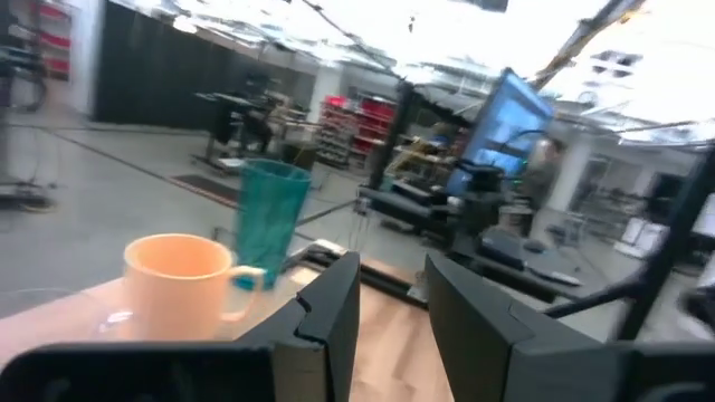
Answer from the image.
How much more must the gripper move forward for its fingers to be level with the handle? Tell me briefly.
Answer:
Estimated 20 centimetres.
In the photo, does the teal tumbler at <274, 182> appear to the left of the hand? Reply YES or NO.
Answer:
YES
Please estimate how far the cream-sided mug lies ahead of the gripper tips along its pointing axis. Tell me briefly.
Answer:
21 centimetres.
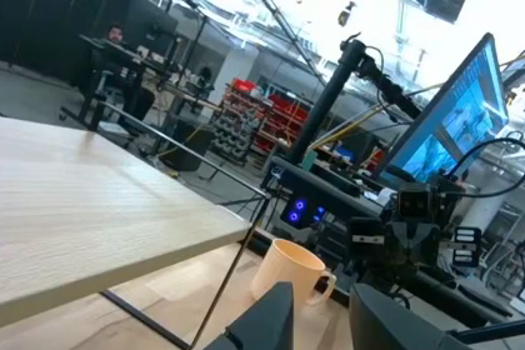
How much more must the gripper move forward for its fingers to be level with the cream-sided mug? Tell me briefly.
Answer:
Estimated 37 centimetres.
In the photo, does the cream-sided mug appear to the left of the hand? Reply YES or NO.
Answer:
YES
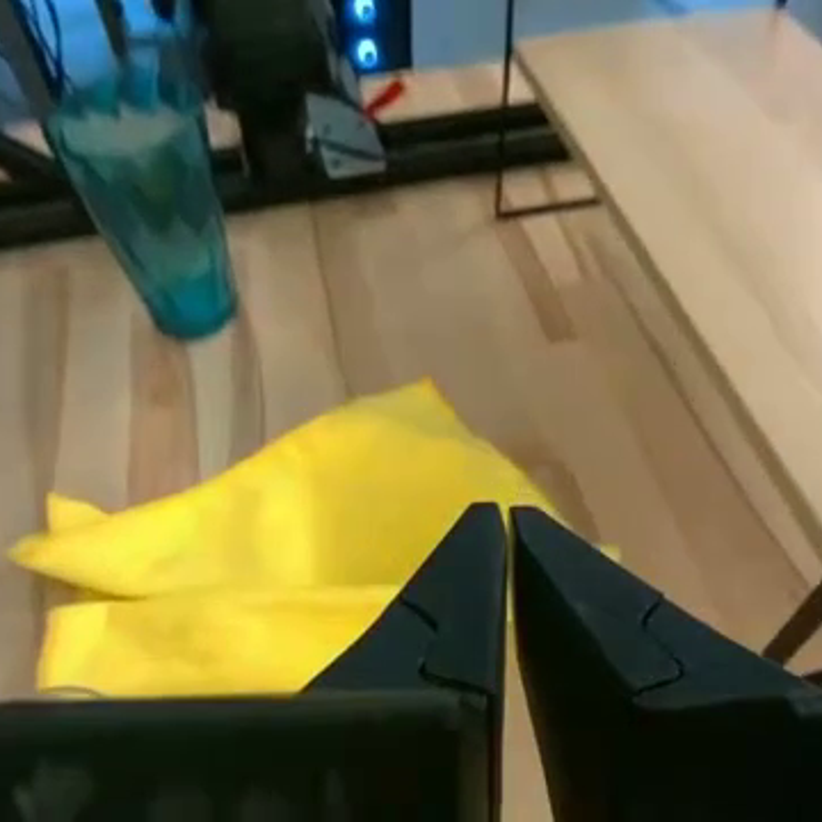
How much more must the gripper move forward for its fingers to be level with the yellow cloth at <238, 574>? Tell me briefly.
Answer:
Estimated 25 centimetres.
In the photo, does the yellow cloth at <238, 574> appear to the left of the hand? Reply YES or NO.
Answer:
YES
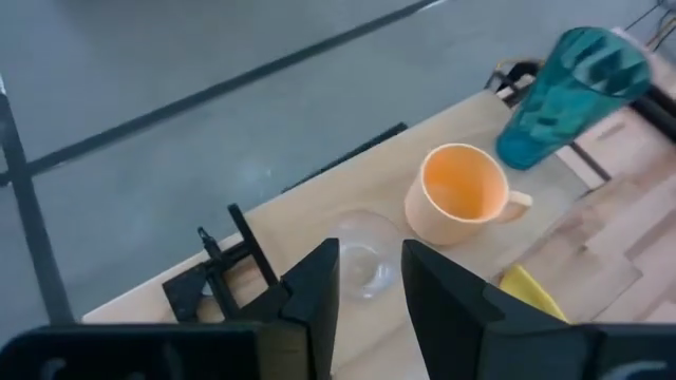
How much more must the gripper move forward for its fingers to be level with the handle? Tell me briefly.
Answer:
Estimated 22 centimetres.
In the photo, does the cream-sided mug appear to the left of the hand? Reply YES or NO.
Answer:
NO
